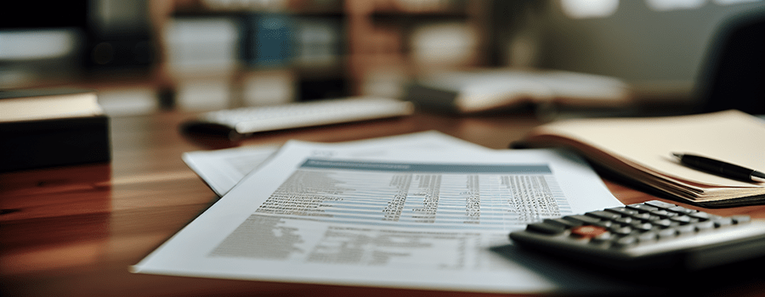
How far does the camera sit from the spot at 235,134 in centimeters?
68.3 centimeters
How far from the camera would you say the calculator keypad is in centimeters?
35.8 centimeters
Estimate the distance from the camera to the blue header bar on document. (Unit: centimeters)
52.0 centimeters
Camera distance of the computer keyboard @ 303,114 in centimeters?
75.4 centimeters
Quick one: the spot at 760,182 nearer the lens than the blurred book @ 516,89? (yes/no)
yes
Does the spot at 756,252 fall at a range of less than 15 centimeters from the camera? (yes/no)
no
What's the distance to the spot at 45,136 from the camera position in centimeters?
53.1 centimeters
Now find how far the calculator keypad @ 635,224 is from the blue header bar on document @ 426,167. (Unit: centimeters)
19.2 centimeters
